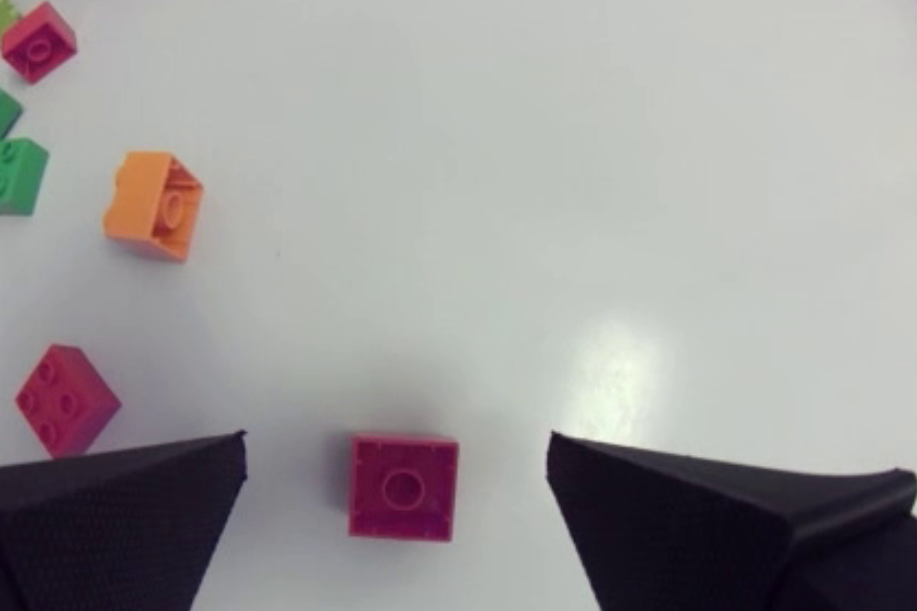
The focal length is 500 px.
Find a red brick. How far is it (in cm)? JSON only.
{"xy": [403, 487], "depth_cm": 14.8}
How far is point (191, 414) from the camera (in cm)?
16.8
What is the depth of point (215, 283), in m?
0.174
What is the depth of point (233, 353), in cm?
17.1
